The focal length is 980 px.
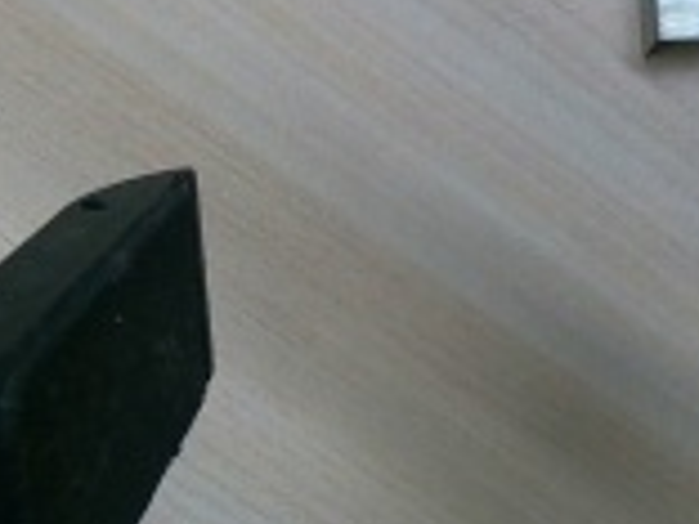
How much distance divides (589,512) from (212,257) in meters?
0.070

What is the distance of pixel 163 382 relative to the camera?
93 millimetres

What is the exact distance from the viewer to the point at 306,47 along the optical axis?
15.8cm

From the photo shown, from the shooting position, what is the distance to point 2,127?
0.530 feet

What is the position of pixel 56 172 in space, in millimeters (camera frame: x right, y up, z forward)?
(-45, 14, 160)

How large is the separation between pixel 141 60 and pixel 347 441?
0.224 feet

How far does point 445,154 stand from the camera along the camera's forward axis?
0.154 metres

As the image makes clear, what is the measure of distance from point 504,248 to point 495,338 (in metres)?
0.014

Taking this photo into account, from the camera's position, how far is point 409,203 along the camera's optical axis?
15.4cm

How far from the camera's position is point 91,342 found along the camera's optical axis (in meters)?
0.078

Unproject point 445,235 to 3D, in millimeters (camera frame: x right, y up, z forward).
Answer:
(16, 4, 153)

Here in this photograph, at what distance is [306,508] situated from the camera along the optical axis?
0.501 ft

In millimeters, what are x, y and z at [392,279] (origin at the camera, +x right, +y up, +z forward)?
(7, -3, 154)

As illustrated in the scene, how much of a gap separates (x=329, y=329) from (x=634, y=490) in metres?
0.053

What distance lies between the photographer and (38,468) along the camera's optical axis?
7.2 cm

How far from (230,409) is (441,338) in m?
0.033

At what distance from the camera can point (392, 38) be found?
0.157 metres
